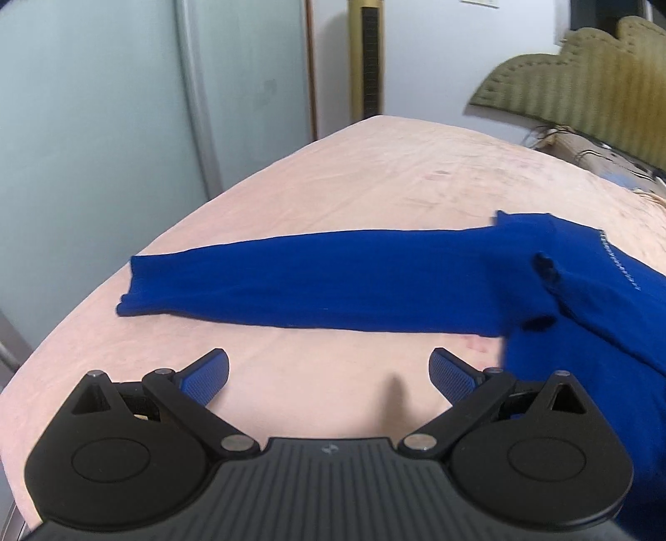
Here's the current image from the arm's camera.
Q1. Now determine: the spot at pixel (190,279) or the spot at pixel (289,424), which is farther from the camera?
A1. Between the spot at pixel (190,279) and the spot at pixel (289,424), the one lying at greater depth is the spot at pixel (190,279).

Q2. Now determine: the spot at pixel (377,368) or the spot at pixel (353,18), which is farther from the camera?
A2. Between the spot at pixel (377,368) and the spot at pixel (353,18), the one lying at greater depth is the spot at pixel (353,18).

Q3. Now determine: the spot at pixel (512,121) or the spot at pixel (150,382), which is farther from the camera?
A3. Between the spot at pixel (512,121) and the spot at pixel (150,382), the one lying at greater depth is the spot at pixel (512,121).

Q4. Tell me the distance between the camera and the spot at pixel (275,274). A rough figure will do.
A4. The distance between the lens and the spot at pixel (275,274) is 24 cm.

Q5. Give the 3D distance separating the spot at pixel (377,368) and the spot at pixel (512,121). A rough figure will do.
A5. Taking depth into account, the spot at pixel (377,368) and the spot at pixel (512,121) are 136 cm apart.

